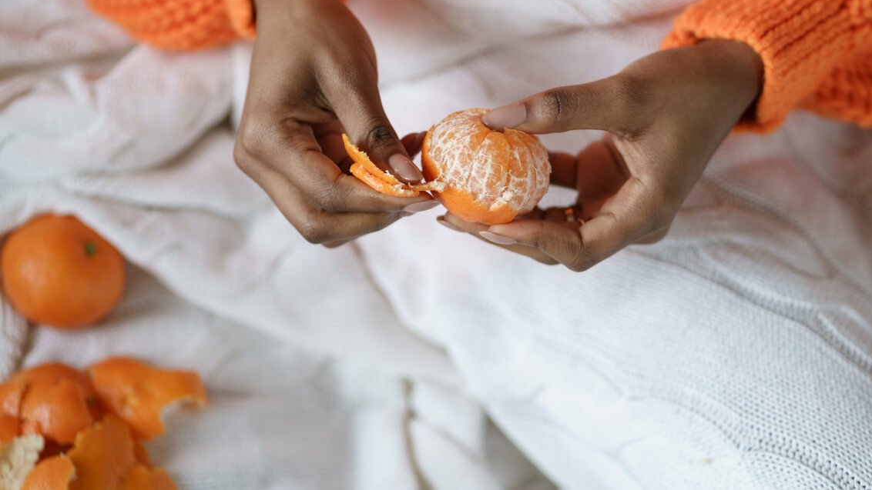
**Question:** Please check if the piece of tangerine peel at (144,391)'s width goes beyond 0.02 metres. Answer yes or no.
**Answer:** Yes

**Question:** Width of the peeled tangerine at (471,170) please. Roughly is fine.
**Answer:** Maybe 0.05 metres.

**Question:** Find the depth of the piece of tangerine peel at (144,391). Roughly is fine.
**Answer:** 0.59 metres, roughly.

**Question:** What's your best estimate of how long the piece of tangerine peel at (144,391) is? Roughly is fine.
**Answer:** Around 0.06 metres, longest side.

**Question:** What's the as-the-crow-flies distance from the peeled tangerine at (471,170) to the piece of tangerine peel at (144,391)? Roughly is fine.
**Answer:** That's roughly 0.23 metres.

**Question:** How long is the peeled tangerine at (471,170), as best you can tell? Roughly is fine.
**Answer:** About 0.09 metres, I think.

